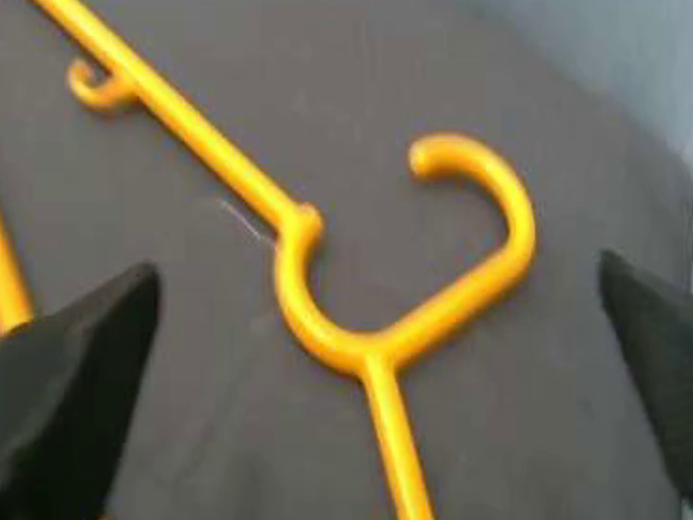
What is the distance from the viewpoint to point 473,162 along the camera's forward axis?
11.04 inches

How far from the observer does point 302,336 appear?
21.9cm

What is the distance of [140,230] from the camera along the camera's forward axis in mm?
231

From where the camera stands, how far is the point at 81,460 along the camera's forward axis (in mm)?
93
